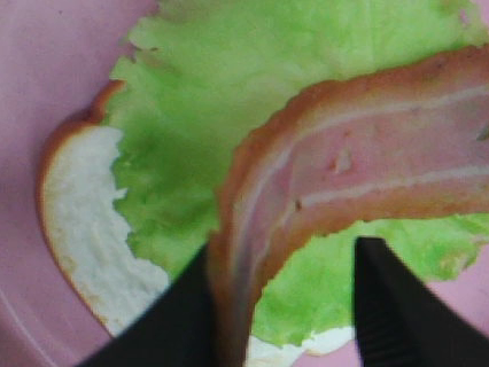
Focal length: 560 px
Input: What is the lateral distance, with direction, from the gripper tips to the plate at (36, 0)? Measure in millimetres.
Output: left by 69 mm
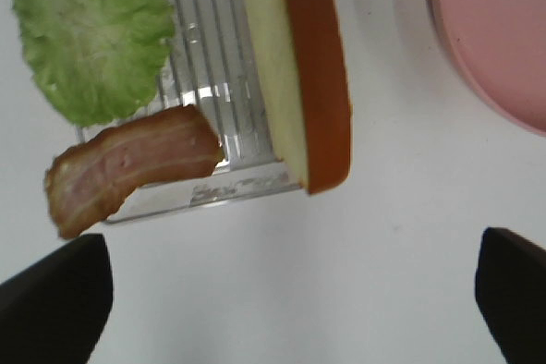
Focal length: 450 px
Input: What is the lateral distance, with direction, from the gripper tips to the lettuce? Measure in millimetres.
Output: left by 114 mm
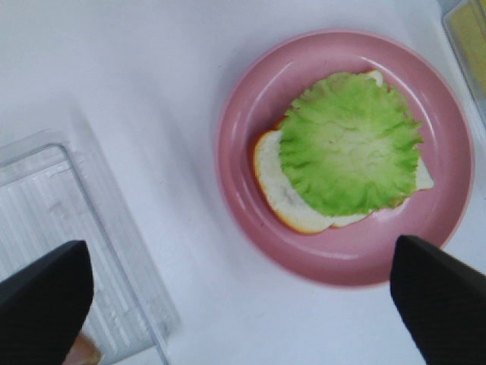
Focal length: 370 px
Input: What is the lateral distance, with direction, from the gripper tips to the plate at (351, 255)? Measure in millimetres.
Output: right by 96 mm
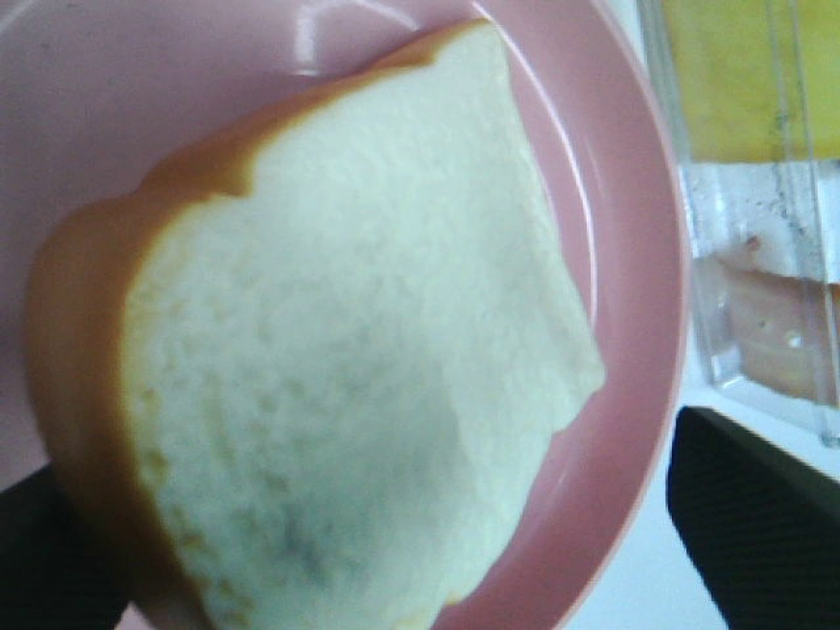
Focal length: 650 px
Input: What is the lateral distance, with direction, from the gripper tips to the plate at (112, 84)? Measure in millimetres.
Output: left by 62 mm
